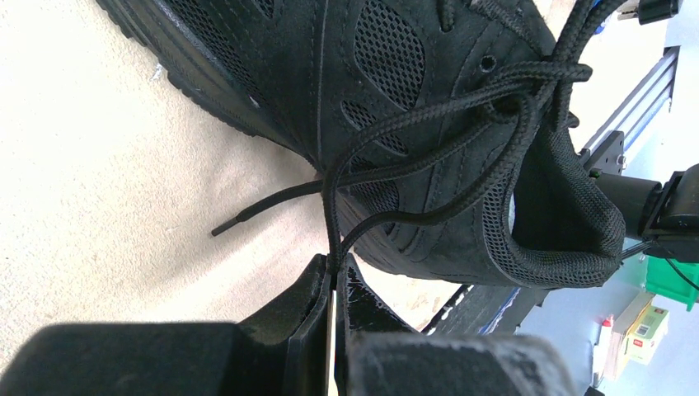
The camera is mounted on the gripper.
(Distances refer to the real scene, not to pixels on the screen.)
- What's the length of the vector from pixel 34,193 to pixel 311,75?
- 3.9 inches
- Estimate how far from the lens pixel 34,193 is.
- 4.5 inches
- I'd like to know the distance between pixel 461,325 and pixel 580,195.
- 7.6 inches
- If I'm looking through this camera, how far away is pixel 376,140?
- 4.5 inches
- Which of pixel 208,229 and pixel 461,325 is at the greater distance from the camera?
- pixel 461,325
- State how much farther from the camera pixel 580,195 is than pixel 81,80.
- 1.3 inches
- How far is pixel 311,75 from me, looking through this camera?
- 4.2 inches
